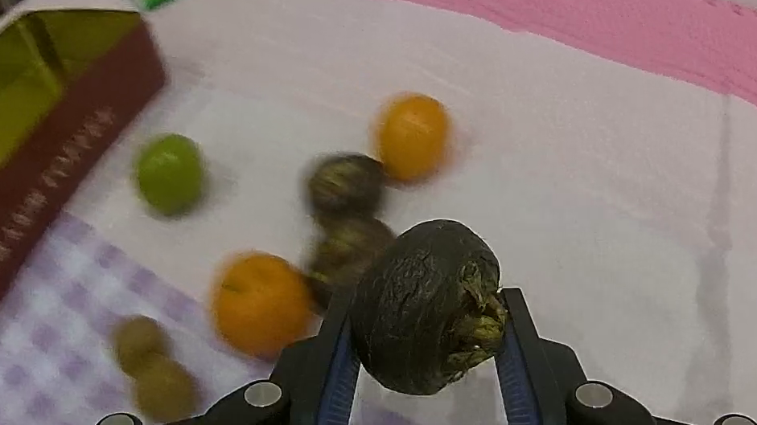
Query: Cutting a strip off one side of this photo to lose the green fruit at (166, 169) but keep the dark fruit at (425, 318), which side should I cut, left or right?
Result: Left.
Query: In a swap of the green fruit at (166, 169) and the dark fruit at (425, 318), is the dark fruit at (425, 318)'s trip across the image toward the right or left?
Result: Left.
Query: If the arm drove the camera straight at either of the green fruit at (166, 169) or the dark fruit at (425, 318) at the same speed, which would leave less time to stop before impact?
Result: The dark fruit.
Query: Comparing closeness to the camera, which of these claims is a mistake: the dark fruit at (425, 318) is nearer or the green fruit at (166, 169) is nearer?
Result: The green fruit is nearer.
